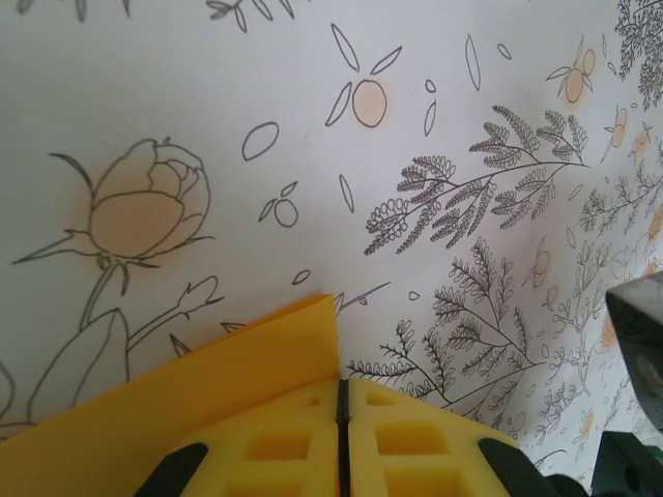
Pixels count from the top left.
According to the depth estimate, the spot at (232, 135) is 7 cm from the camera.
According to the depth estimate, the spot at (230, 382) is 7 cm from the camera.
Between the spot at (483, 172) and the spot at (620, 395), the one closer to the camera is the spot at (483, 172).
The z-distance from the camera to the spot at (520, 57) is 11 cm.
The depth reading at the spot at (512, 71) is 11 cm.
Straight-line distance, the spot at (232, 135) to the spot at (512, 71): 8 cm.
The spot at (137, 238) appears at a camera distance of 6 cm.
